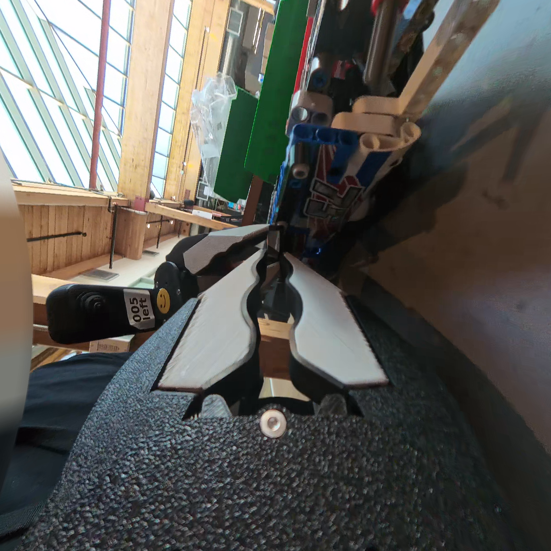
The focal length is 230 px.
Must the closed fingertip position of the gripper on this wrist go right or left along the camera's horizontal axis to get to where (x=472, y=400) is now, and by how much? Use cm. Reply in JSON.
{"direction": "right", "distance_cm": 6.7}

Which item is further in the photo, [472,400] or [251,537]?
[472,400]

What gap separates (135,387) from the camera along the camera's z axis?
2.45 inches

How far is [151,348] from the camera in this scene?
0.241ft

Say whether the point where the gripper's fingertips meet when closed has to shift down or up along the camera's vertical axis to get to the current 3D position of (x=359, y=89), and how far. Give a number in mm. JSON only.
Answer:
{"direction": "up", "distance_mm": 64}

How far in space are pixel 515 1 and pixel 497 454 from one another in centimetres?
17.3

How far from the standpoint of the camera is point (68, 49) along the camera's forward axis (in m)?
4.756

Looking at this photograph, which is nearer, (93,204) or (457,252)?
(457,252)

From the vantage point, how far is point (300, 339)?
77 mm

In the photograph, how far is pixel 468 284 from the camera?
0.290 ft

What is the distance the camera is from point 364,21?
84 millimetres

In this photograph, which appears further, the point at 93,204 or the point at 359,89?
the point at 93,204

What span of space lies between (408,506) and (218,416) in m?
0.040

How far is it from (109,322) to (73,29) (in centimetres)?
779.2

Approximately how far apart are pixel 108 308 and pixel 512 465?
246 millimetres

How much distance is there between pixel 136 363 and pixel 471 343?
0.112m

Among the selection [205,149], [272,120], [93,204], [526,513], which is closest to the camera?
[526,513]

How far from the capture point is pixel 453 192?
104mm

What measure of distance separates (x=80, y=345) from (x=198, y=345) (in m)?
0.911

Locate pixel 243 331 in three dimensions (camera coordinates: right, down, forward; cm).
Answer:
(-1.1, 1.9, 8.0)

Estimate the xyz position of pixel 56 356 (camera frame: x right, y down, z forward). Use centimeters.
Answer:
(-284.4, 105.7, 300.5)

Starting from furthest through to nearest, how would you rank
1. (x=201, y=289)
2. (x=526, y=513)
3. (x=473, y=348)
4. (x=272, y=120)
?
(x=272, y=120)
(x=201, y=289)
(x=473, y=348)
(x=526, y=513)

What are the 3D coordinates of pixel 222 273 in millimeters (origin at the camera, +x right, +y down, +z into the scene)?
(-49, -2, 214)

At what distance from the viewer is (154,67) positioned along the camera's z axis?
14.464 feet

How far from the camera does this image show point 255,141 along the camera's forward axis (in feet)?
1.456

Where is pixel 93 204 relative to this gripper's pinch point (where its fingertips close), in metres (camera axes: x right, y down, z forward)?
(-3.033, -1.171, 3.705)

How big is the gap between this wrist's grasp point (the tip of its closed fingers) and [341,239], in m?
0.077
